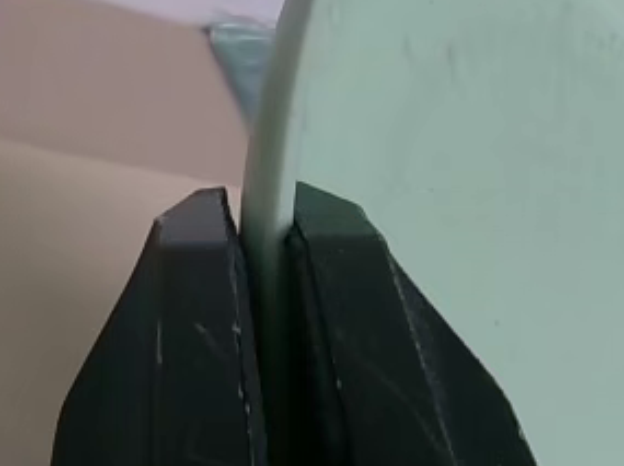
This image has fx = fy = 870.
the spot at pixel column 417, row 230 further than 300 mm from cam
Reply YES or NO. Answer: NO
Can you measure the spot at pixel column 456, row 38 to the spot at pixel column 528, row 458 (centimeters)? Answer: 9.5 cm
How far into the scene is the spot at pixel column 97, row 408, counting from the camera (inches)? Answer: 2.5 in
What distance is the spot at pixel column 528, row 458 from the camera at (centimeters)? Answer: 6.8 cm
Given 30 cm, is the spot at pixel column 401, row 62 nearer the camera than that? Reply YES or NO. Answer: YES
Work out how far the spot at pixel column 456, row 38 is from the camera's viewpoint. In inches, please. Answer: 5.8 in
